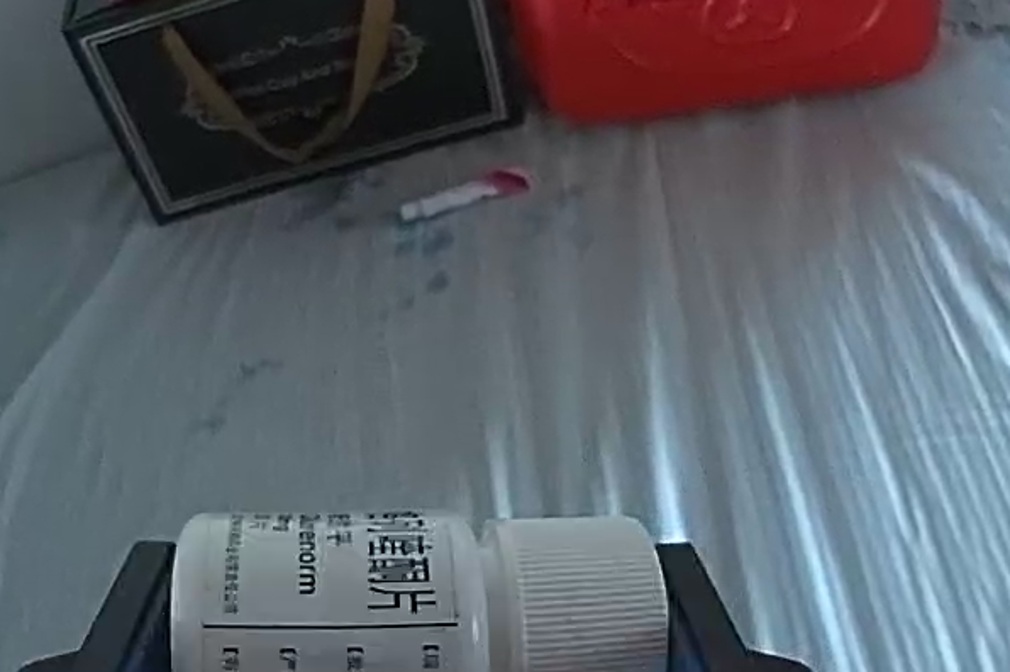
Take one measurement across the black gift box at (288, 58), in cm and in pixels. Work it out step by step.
True size ≈ 27.8 cm
Endpoints: (97, 101), (500, 11)
Size in pixels = sqrt((500 - 97)^2 + (101 - 11)^2) = 413 px
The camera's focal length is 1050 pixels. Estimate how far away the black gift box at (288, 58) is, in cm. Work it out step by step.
Depth = focal length * true size / size in pixels = 1050 * 27.8 / 413 = 70.7 cm
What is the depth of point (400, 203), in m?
0.71
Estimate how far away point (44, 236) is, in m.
0.78
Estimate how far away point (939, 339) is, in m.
0.54
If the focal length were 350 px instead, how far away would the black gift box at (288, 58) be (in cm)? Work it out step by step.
Depth = focal length * true size / size in pixels = 350 * 27.8 / 413 = 23.6 cm
